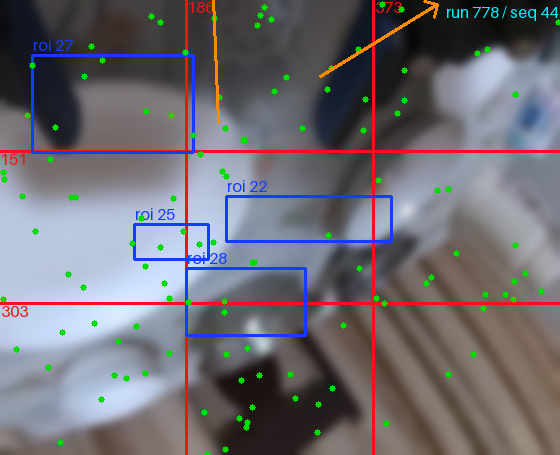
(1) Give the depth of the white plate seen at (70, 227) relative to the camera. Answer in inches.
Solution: 8.1 in
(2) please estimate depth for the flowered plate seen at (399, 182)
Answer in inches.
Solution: 17.3 in
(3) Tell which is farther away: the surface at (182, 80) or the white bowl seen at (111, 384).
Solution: the white bowl seen at (111, 384)
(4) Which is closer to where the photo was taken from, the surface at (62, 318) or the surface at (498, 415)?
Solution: the surface at (62, 318)
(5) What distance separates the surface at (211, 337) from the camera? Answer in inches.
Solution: 14.8 in
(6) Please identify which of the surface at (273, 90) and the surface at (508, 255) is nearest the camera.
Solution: the surface at (273, 90)
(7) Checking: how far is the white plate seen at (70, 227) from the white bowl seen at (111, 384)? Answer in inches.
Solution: 6.3 in
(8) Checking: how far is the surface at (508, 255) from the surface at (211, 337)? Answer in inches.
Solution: 23.3 in
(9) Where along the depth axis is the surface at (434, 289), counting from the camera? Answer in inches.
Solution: 42.9 in
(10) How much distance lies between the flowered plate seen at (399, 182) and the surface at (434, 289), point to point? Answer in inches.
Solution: 30.0 in
